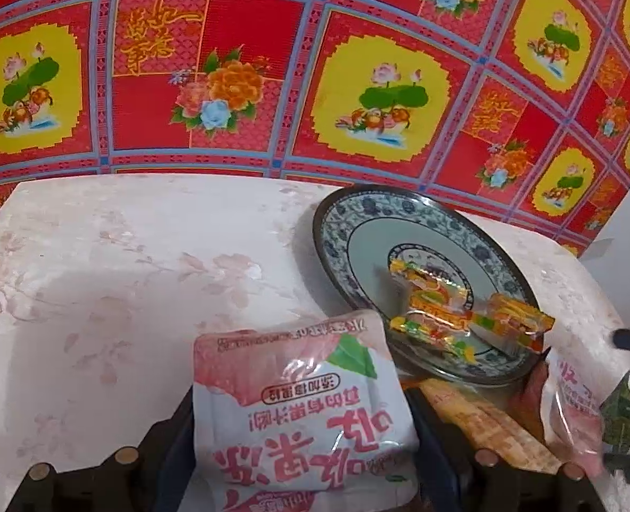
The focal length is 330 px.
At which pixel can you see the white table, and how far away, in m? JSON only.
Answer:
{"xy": [78, 290], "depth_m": 0.133}

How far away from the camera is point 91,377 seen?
0.344 feet

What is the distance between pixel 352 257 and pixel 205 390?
0.13 meters

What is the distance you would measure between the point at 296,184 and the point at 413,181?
0.12 meters

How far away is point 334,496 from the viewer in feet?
0.27

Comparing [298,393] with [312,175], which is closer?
[298,393]

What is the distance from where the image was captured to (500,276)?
0.753 feet

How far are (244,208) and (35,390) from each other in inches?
6.55

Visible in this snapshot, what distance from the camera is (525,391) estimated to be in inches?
5.40

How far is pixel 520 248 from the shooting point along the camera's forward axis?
0.989 ft

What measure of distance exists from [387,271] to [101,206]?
19.3cm

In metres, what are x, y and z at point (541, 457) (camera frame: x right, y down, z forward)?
(0.088, 0.071, 0.082)

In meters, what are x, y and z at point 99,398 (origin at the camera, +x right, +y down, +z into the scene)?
(-0.087, 0.054, 0.100)

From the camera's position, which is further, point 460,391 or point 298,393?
point 460,391

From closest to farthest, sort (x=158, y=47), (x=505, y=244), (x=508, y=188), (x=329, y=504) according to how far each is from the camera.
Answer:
(x=329, y=504)
(x=158, y=47)
(x=505, y=244)
(x=508, y=188)

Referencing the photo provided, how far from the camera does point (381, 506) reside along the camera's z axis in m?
0.08

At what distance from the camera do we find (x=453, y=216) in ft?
0.86

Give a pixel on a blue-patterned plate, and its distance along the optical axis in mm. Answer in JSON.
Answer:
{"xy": [355, 242], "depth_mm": 211}

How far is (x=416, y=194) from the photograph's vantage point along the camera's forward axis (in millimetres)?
264
